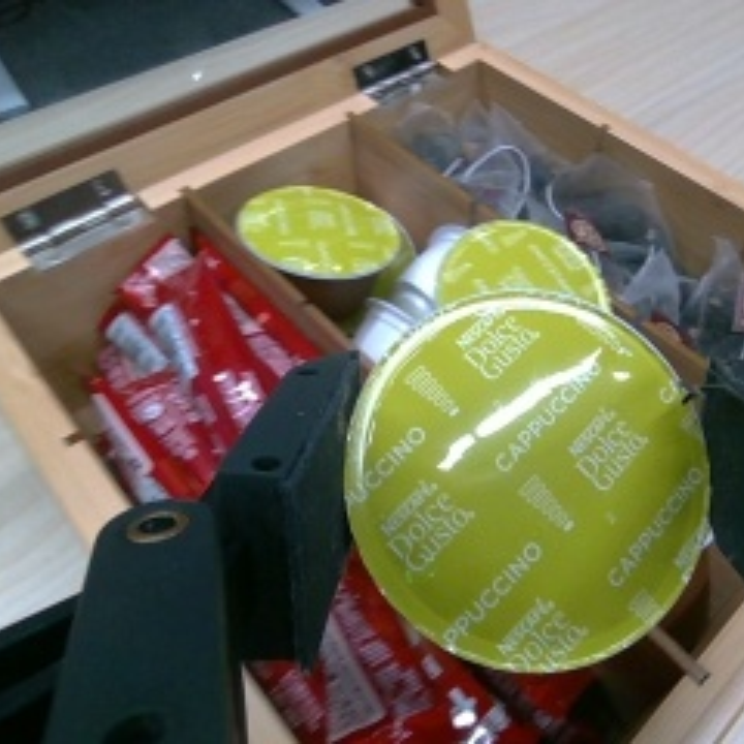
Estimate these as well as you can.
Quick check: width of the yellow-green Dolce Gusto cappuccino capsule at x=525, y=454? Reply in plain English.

Around 4.8 cm across.

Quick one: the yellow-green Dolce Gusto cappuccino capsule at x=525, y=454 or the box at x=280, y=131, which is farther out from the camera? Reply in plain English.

The box, it's more distant.

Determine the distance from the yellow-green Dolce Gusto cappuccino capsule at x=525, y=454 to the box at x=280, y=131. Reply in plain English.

My estimate is 20.7 cm.

